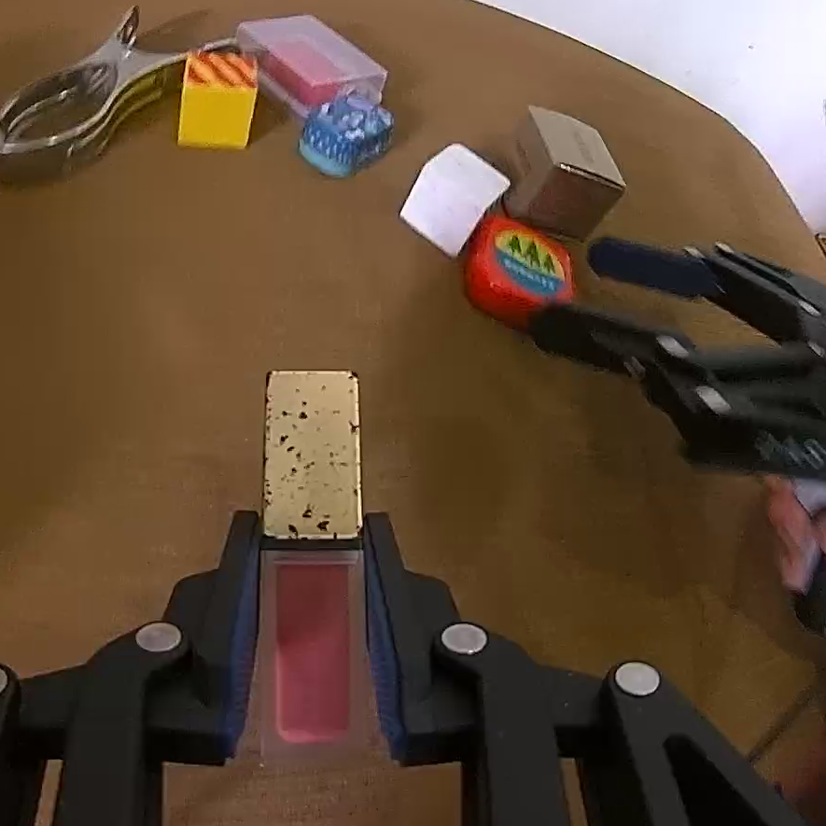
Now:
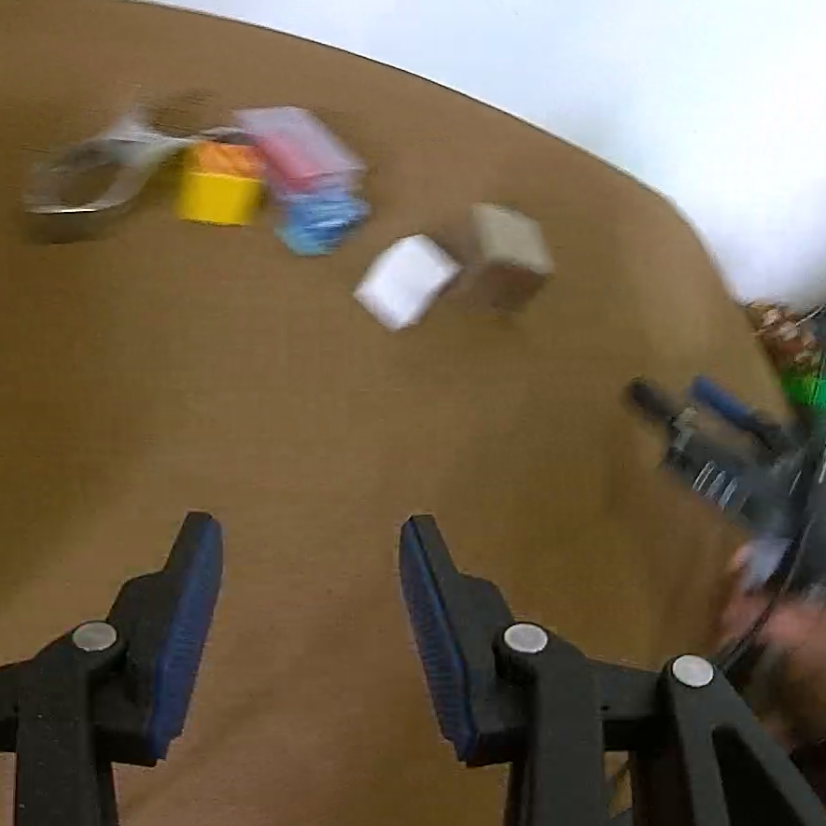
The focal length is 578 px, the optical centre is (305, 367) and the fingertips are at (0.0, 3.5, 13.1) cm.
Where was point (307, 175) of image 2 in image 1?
[319, 83]
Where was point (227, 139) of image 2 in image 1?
[222, 50]
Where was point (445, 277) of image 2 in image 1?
[493, 196]
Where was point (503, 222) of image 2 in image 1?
[559, 129]
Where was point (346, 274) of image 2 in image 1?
[372, 197]
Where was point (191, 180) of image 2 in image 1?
[181, 97]
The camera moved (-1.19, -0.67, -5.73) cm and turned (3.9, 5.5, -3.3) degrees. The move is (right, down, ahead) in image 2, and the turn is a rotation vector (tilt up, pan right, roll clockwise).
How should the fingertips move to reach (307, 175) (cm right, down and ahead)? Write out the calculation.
Match in image 1: (319, 83)
Lens distortion: too large to triangulate
Depth by eye ≈ 30.9 cm
Right of the camera ≈ 0.1 cm
Down from the camera ≈ -10.7 cm
From the fingertips = (right, down, depth) − fingertips = (0.1, -10.7, 30.9) − (0.0, 3.5, 13.1) = (0.1, -14.2, 17.8) cm
Between the fingers? no
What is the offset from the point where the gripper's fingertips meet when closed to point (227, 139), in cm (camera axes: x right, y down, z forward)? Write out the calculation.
Match in image 1: (222, 50)
Lens distortion: too large to triangulate
Depth by eye ≈ 32.4 cm
Right of the camera ≈ -4.7 cm
Down from the camera ≈ -13.6 cm
From the fingertips = (right, down, depth) − fingertips = (-4.7, -13.6, 32.4) − (0.0, 3.5, 13.1) = (-4.7, -17.1, 19.3) cm
Between the fingers? no
